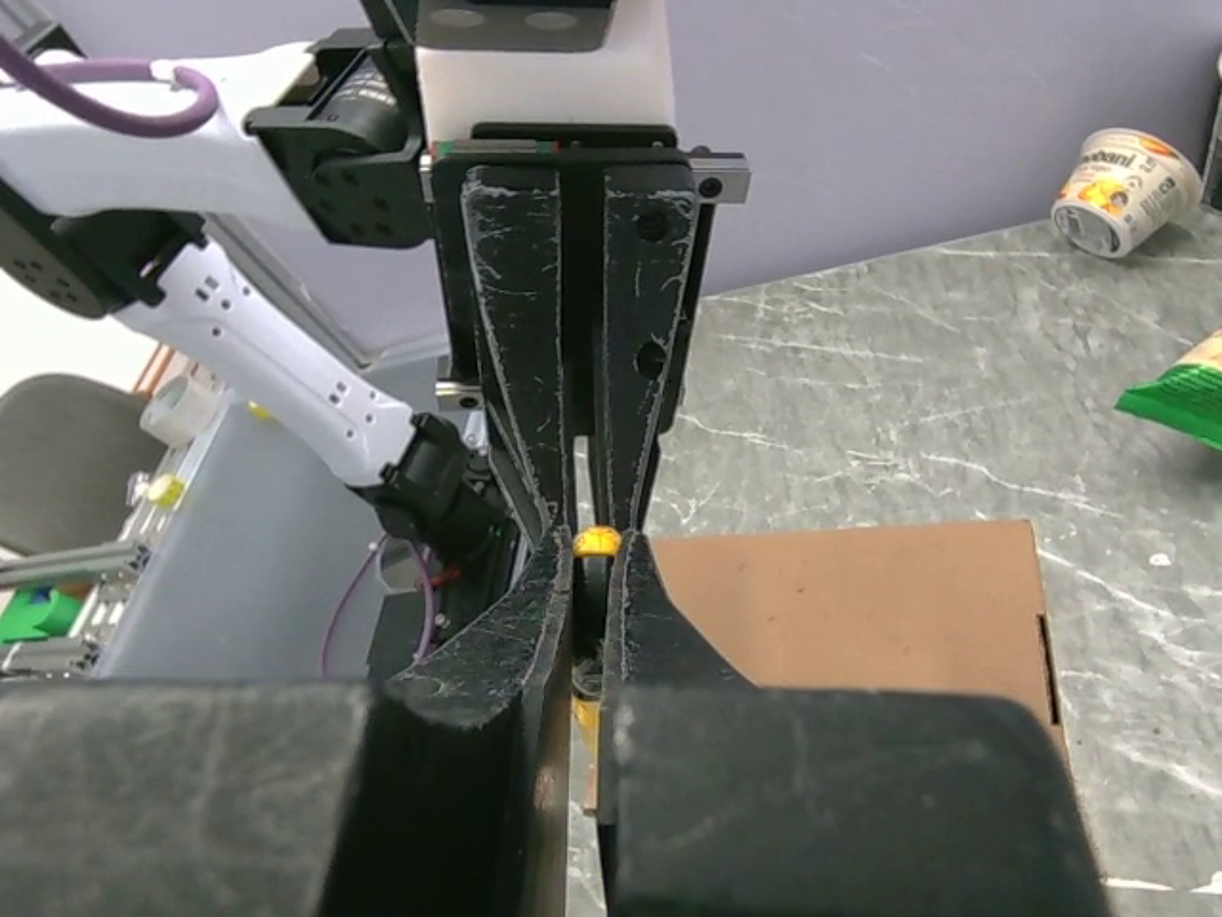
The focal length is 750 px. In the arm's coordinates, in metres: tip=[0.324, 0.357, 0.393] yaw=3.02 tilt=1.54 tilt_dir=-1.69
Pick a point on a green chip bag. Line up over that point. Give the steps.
Green chip bag: pixel (1180, 400)
Going straight down, the gripper lands at: (859, 870)
Gap right in the picture ≈ 0.233 m
Gap up in the picture ≈ 0.214 m
Picture right, in the arm's axes = (cos(yaw), sin(yaw)) = (cos(3.02), sin(3.02)) = (-0.993, 0.121)
Picture up, in the arm's axes = (-sin(yaw), cos(yaw)) = (-0.121, -0.993)
Move = gap right × picture right + gap up × picture up = 0.233 × (-0.993, 0.121) + 0.214 × (-0.121, -0.993) = (-0.257, -0.184) m
Goal = tip + move = (0.324, 0.357) + (-0.257, -0.184) = (0.067, 0.173) m
Length of the move = √((-0.257)² + (-0.184)²) = 0.316 m
Lined up before moving (within 0.02 m)? 0.316 ≥ 0.02, so no
